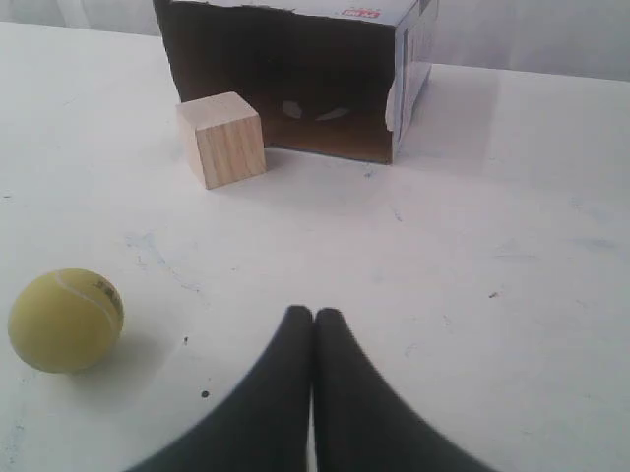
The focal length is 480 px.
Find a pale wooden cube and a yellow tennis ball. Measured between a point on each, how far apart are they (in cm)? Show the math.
Pale wooden cube: at (221, 138), depth ≈ 42.3 cm
Yellow tennis ball: at (65, 321), depth ≈ 26.0 cm
Offset across the image ≈ 13.4 cm
Depth offset = 42.3 − 26.0 = 16.3 cm
Distance = √(offset across the image² + depth offset²) = √(13.4² + 16.3²) = 21.1 cm
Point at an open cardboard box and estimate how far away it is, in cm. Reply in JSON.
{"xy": [295, 69], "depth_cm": 44.6}
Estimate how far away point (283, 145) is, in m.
0.501
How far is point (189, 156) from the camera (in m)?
0.464
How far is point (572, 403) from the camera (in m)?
0.268
